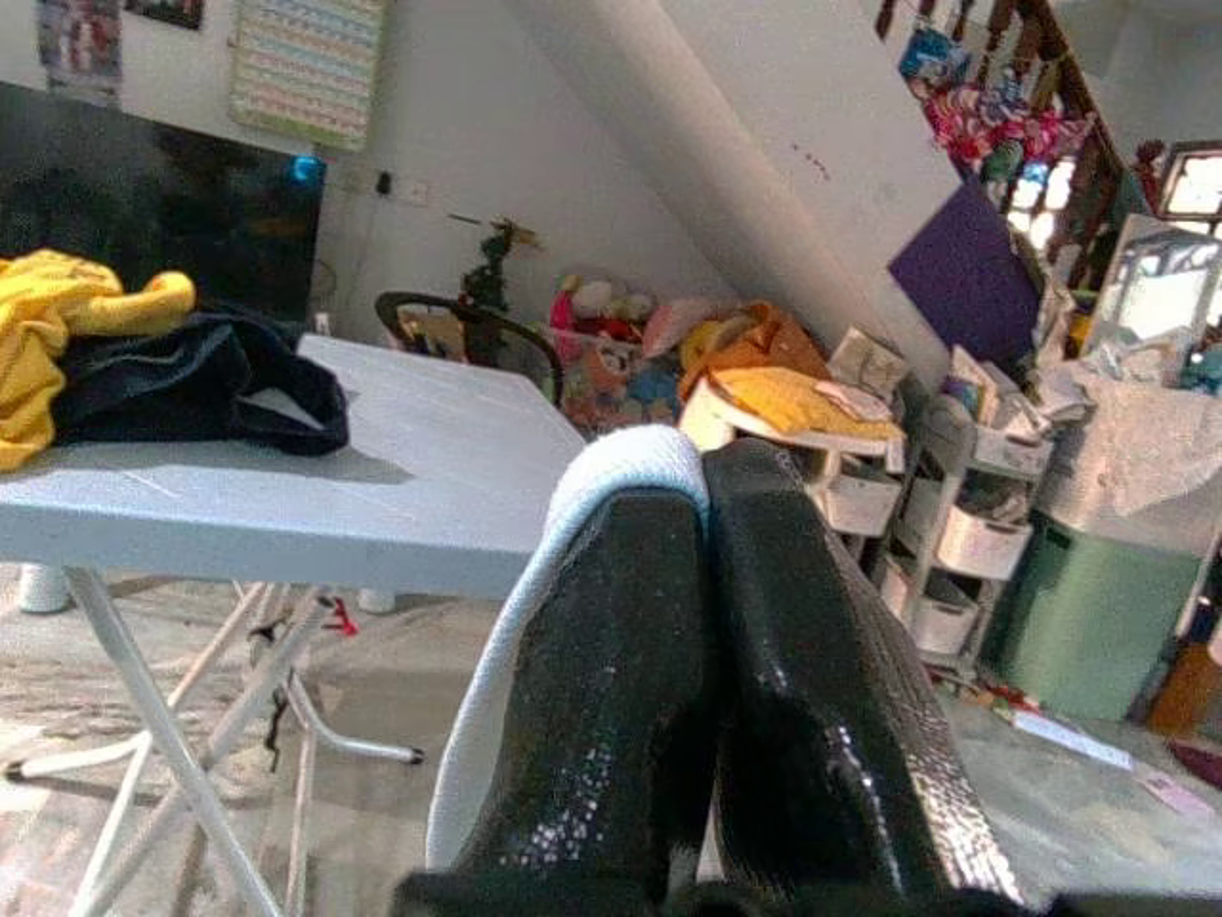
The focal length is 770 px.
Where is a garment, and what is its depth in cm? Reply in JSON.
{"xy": [184, 386], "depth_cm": 65.2}
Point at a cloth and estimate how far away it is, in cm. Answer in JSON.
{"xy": [58, 297], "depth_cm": 60.1}
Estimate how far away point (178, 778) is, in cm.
77.5
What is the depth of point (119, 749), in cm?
109.9
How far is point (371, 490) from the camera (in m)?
0.66
